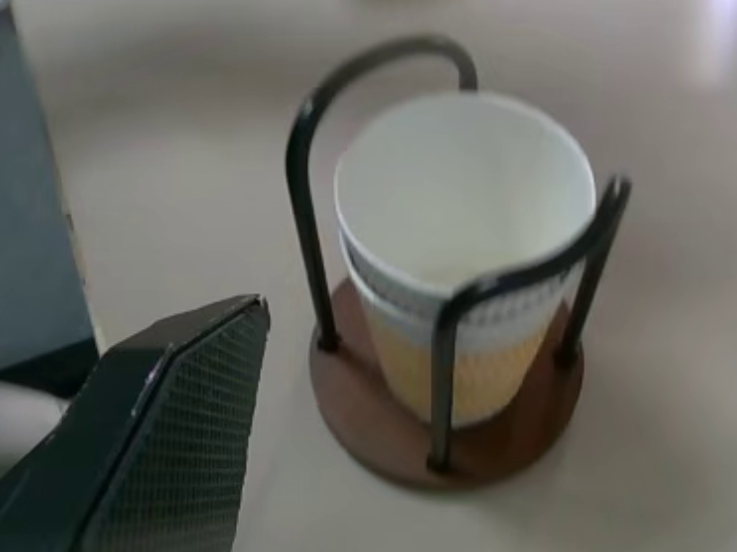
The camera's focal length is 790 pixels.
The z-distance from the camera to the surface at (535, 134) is 8.6 inches.
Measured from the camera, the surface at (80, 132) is 15.3 inches away.
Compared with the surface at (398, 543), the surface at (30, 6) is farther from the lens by 6.6 inches.
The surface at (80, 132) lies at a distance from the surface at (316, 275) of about 7.2 inches.
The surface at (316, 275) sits 10.6 inches from the camera.
